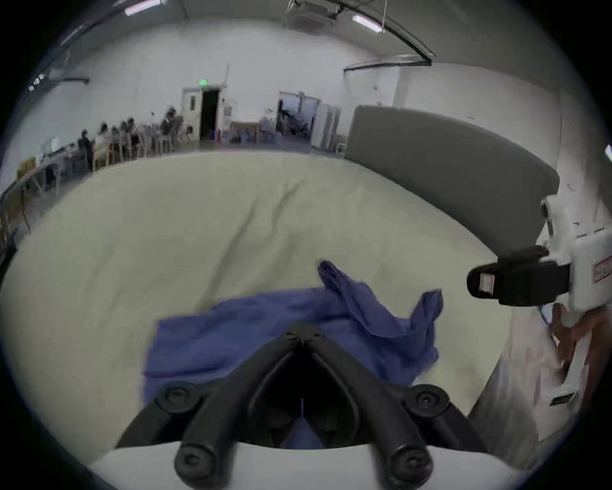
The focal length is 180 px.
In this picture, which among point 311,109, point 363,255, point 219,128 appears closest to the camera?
point 363,255

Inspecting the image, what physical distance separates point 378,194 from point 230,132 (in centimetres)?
650.9

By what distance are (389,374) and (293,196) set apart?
0.47m

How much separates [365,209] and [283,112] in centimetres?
778.5

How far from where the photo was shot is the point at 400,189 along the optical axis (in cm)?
89.1

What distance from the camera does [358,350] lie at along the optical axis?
0.13 meters

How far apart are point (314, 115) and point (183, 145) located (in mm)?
5391

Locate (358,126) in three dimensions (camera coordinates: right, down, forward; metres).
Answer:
(0.413, -0.945, 1.192)

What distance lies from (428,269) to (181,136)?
23.439ft

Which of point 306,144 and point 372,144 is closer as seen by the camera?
point 372,144

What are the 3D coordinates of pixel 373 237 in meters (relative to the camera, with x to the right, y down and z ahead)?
(0.149, -0.020, 0.386)

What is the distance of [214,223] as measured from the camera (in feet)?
1.05

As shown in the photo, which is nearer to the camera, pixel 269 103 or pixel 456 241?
pixel 456 241

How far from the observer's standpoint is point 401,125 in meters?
0.86

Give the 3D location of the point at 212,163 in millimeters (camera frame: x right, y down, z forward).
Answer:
(-421, -372, 694)

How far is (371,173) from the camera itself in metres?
1.10

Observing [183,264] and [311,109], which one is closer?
[183,264]

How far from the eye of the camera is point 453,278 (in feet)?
1.04

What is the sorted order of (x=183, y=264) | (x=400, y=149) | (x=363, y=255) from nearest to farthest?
(x=183, y=264) < (x=363, y=255) < (x=400, y=149)

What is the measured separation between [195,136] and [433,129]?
7253 millimetres

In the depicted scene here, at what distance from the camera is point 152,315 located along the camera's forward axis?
15.2 centimetres

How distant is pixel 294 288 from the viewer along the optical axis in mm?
235

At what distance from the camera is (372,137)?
1.10 metres
